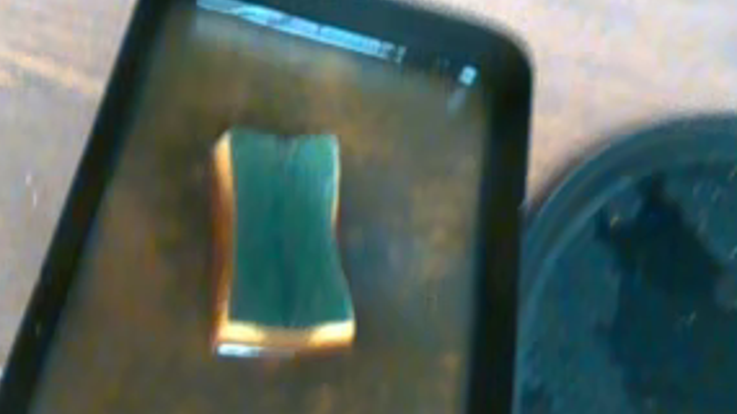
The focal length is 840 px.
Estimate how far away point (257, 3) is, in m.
0.416
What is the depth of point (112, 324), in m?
0.341
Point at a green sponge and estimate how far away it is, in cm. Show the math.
Location: (283, 288)
Edge pixels: (218, 241), (334, 241)
Size in pixels = 334 − 218 = 116 px
True size ≈ 4.7 cm
Depth = focal length × true size / size in pixels = 840 × 4.7 / 116 = 34.0 cm
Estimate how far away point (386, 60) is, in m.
0.431
